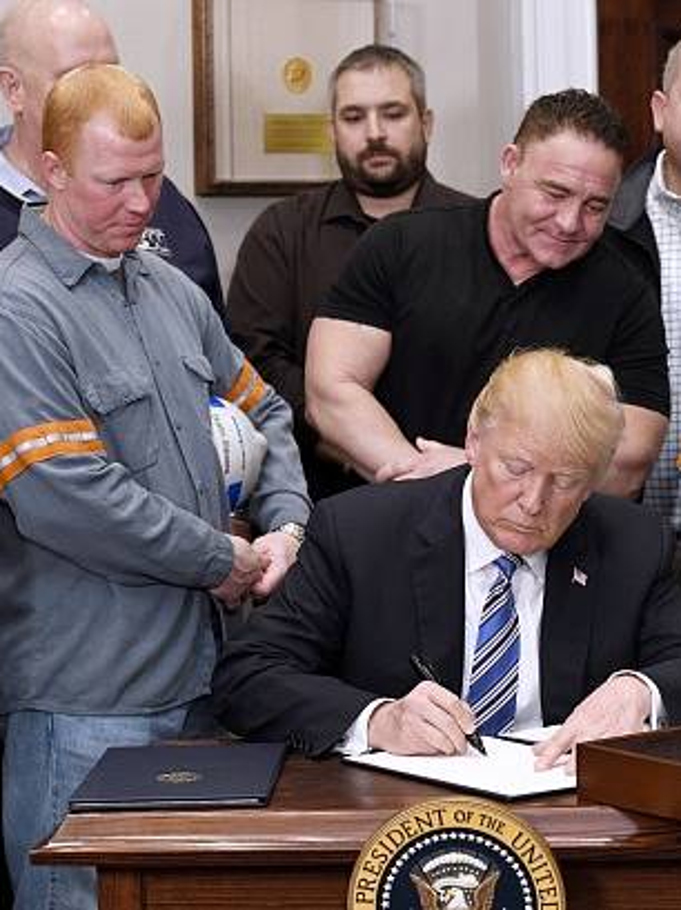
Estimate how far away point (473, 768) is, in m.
2.207
